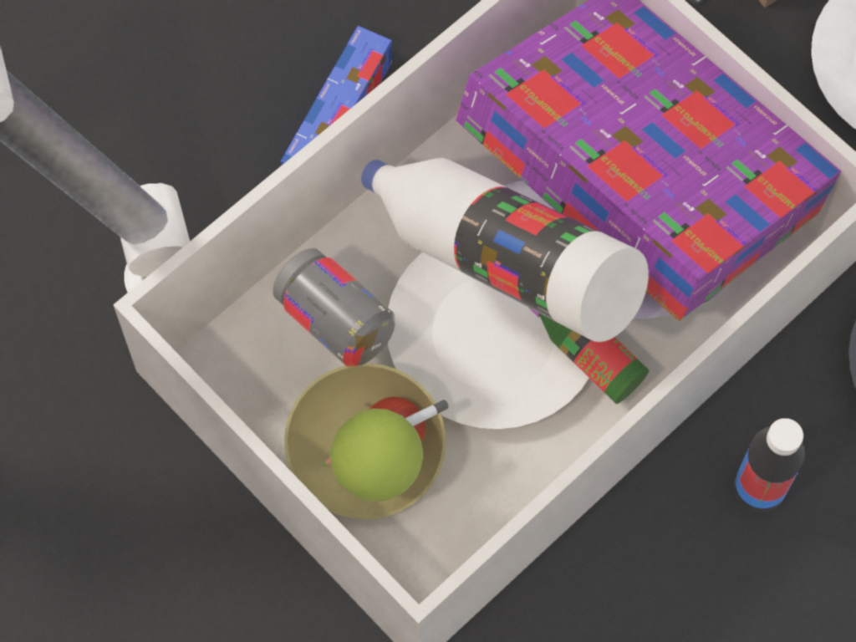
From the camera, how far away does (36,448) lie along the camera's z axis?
2.034 meters

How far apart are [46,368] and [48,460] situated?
94mm

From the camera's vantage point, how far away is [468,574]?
5.955 ft

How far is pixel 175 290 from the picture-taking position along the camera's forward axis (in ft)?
6.419

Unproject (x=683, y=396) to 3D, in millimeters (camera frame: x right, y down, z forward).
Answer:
(234, 69, 1949)

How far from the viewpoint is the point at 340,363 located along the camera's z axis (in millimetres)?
2065

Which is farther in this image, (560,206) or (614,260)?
(560,206)

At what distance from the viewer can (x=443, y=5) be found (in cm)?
221.8

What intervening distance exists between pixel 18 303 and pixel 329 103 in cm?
36.6

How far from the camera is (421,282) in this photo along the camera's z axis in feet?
6.830

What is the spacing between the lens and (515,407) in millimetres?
2035

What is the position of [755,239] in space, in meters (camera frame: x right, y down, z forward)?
(0.297, -0.074, 1.924)

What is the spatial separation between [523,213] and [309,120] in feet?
1.077

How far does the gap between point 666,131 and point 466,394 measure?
0.317 m

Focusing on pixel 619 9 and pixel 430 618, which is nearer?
pixel 430 618

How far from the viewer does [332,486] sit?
6.594ft

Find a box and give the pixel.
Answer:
(647, 146)

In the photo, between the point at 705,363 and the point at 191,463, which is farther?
the point at 191,463
